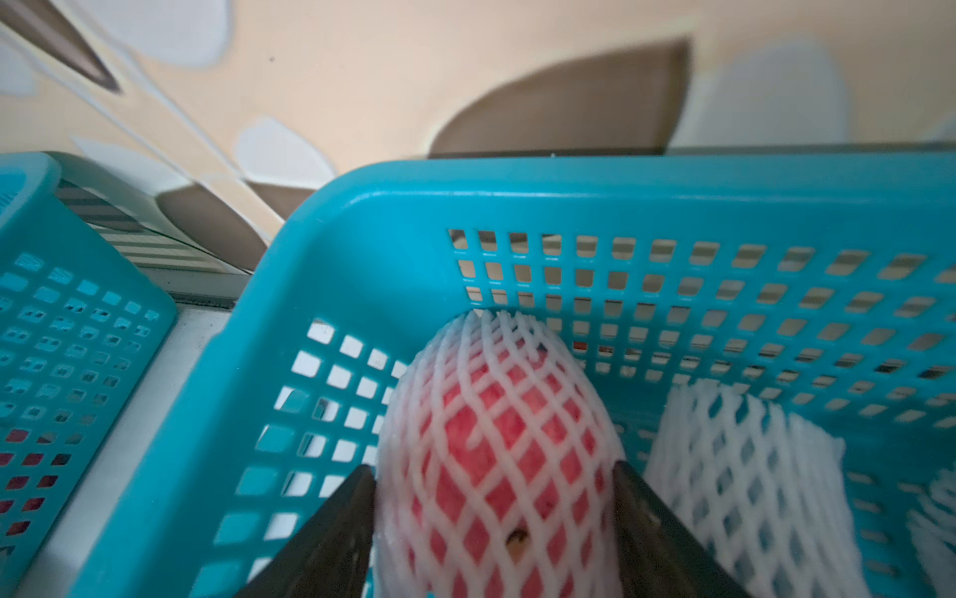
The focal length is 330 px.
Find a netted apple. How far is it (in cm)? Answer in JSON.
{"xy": [497, 414], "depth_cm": 9.0}
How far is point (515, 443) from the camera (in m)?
0.086
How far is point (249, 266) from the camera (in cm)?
25.8
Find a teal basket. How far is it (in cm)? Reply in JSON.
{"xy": [517, 196], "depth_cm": 9.2}
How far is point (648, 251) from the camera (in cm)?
9.6
